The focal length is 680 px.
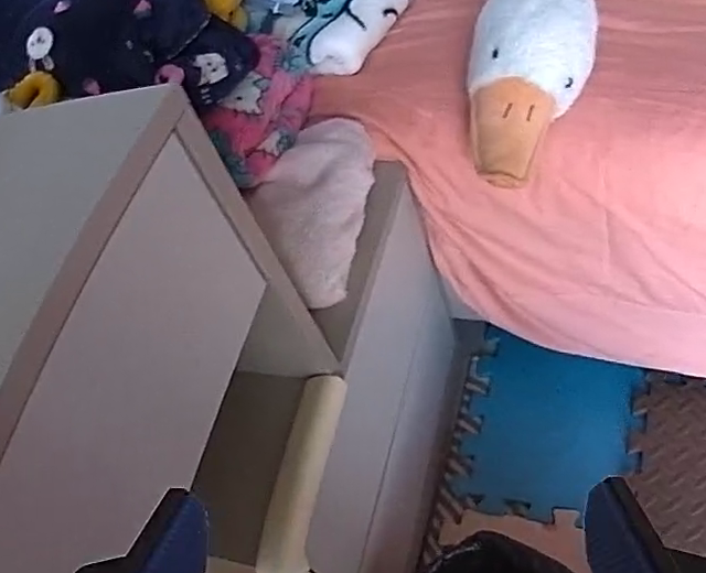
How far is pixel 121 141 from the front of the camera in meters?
0.358

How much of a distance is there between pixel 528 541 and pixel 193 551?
87.8cm

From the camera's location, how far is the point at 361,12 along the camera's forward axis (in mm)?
803

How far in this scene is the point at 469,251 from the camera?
83.2 cm

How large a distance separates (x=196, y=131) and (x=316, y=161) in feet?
1.039

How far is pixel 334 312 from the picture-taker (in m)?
0.670

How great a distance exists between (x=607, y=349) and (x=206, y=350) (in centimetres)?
65.3

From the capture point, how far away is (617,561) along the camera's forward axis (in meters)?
0.093

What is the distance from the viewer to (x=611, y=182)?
27.07 inches

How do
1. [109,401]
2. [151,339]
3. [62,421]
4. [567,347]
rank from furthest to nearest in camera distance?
[567,347] > [151,339] > [109,401] > [62,421]

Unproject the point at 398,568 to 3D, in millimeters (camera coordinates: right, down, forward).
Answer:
(57, 368, 831)

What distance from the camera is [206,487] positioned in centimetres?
59.2

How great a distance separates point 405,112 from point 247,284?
1.189 feet

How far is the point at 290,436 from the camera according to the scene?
593 mm

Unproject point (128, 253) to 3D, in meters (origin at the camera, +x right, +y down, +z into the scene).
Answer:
(-0.122, -0.018, 0.354)

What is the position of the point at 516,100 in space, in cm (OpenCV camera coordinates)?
(16.2, -18.8, 64.9)

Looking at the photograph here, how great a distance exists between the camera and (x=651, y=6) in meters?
0.758

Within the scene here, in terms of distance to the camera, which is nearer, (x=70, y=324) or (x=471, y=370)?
(x=70, y=324)

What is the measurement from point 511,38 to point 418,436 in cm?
51.0

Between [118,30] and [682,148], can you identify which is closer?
[118,30]

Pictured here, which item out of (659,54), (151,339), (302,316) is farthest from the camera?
(659,54)

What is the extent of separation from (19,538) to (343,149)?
54.6 cm

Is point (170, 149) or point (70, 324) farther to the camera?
point (170, 149)
